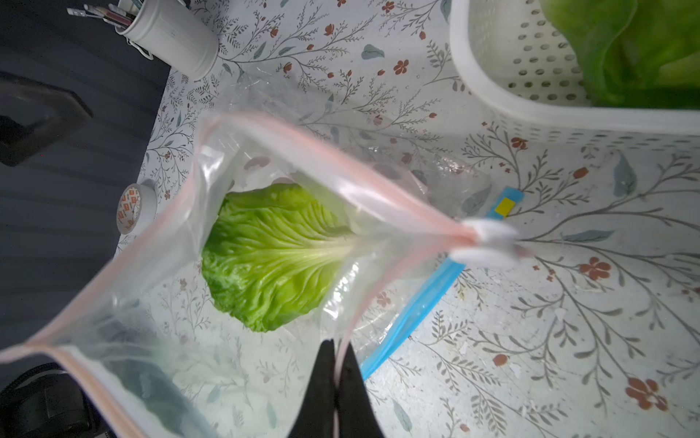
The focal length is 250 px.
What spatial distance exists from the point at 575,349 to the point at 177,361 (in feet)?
1.568

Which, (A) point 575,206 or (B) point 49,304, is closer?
(A) point 575,206

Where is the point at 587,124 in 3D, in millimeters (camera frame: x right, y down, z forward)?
(129, -44, 127)

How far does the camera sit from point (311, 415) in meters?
0.062

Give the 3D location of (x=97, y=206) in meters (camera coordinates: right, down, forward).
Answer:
(-0.511, -0.017, 0.517)

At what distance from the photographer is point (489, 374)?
20.1cm

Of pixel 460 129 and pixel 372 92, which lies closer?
pixel 460 129

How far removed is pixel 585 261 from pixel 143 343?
23.40 inches

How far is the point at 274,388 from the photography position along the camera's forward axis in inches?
11.41

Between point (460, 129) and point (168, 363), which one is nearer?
point (460, 129)

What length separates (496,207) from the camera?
0.705 feet

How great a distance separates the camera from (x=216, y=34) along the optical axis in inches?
17.86

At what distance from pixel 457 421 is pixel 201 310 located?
1.131 ft

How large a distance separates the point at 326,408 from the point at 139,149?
27.36 inches

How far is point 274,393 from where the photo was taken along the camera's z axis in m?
0.289

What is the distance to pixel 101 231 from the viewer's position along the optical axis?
531 mm

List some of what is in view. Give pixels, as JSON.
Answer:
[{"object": "bag", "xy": [341, 166]}]

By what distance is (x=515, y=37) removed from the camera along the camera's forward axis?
8.73 inches
